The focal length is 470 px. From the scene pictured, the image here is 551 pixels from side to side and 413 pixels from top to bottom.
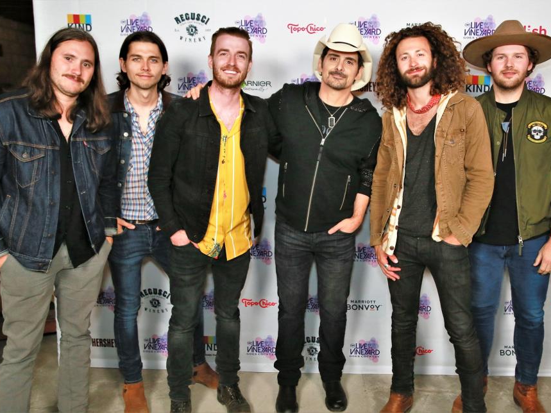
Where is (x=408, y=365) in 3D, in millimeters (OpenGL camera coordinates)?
(734, -881, -2563)

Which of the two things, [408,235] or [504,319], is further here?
[504,319]

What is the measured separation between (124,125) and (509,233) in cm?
211

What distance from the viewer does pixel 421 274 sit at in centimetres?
245

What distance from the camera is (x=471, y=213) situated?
226cm

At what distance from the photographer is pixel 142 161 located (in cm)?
250

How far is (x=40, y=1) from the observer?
9.50ft

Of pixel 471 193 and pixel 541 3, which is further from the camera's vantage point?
pixel 541 3

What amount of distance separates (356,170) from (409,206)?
347 mm

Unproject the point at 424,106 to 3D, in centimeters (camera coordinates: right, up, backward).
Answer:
(76, 51, -234)

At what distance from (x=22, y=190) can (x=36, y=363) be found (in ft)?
5.44

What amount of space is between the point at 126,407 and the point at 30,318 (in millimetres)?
858

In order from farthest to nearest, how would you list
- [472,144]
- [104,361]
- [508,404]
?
1. [104,361]
2. [508,404]
3. [472,144]

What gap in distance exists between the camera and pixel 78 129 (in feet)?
7.29

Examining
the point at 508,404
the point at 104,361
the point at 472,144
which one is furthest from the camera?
the point at 104,361

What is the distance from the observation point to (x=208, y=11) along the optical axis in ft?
9.52

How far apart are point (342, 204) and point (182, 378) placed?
1262 mm

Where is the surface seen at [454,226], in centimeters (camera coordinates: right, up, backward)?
(87, -10, -225)

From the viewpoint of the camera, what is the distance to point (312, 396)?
282cm

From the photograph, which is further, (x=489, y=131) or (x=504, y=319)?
(x=504, y=319)

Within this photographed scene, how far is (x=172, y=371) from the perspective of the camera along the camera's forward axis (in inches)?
98.3

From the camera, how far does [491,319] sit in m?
2.57

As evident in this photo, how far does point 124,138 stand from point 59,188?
44cm
